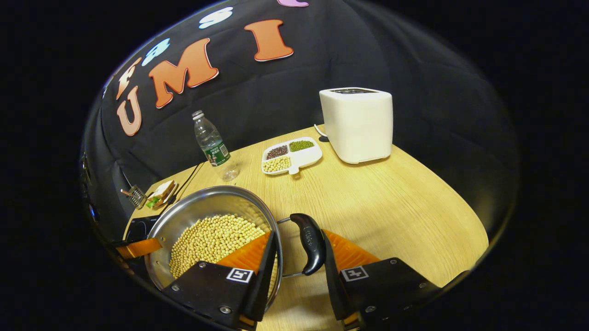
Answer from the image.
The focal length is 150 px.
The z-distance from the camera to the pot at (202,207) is 217mm.
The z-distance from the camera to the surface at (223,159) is 344mm.
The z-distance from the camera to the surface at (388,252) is 129mm.
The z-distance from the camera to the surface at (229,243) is 177mm.
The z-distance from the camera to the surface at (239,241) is 179mm.
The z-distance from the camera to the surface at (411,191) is 193mm.
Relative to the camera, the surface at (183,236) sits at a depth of 190mm.
